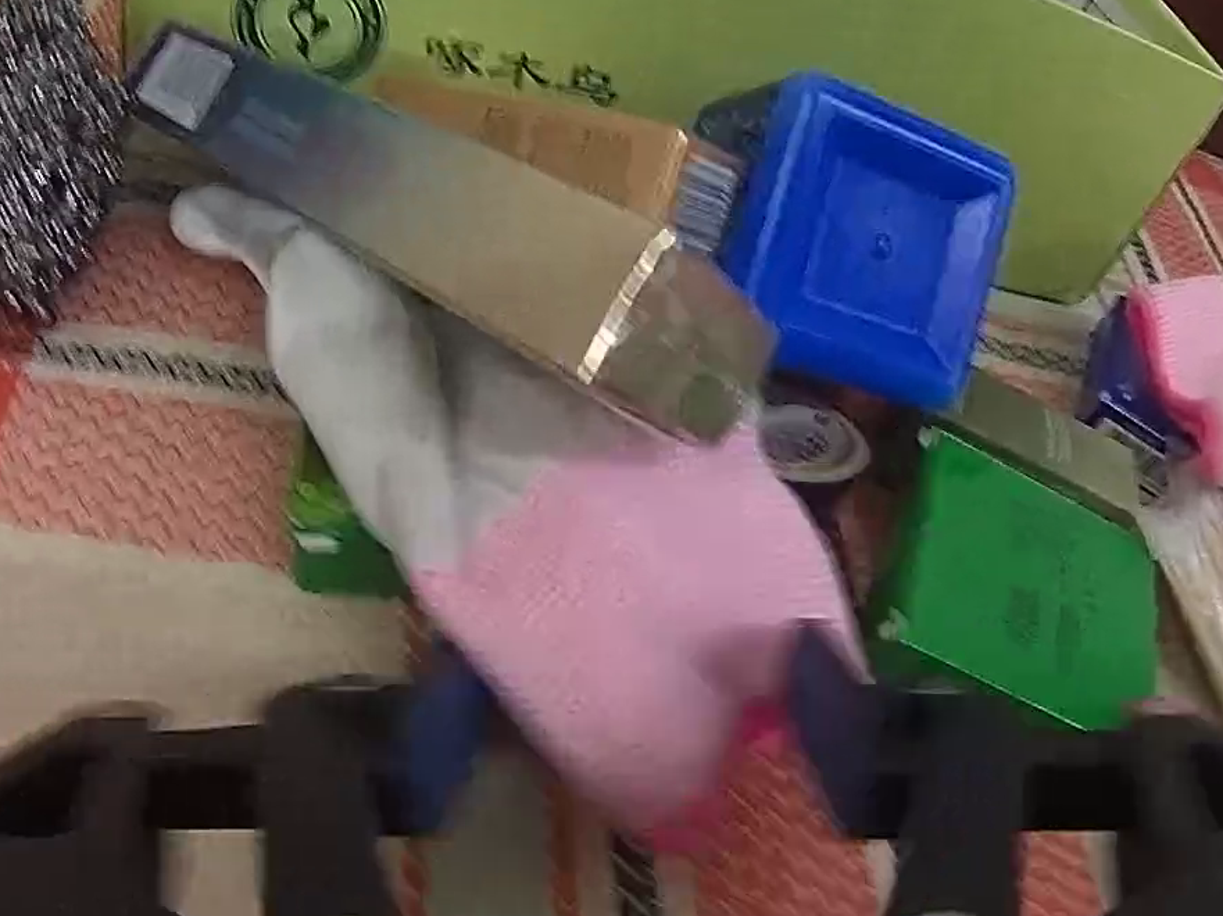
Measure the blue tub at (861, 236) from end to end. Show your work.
Actual size ~ 5.2 cm
Opposite edges: (799, 370), (875, 96)
Size in pixels = sqrt((875 - 799)**2 + (370 - 96)**2) = 284 px
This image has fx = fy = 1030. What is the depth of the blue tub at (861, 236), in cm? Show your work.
Distance from the camera = focal length * actual size / size in pixels = 1030 * 5.2 / 284 = 18.9 cm
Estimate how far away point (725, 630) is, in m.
0.15
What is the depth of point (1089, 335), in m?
0.29
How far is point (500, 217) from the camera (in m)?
0.13
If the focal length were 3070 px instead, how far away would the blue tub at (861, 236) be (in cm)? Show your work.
Distance from the camera = focal length * actual size / size in pixels = 3070 * 5.2 / 284 = 56.2 cm
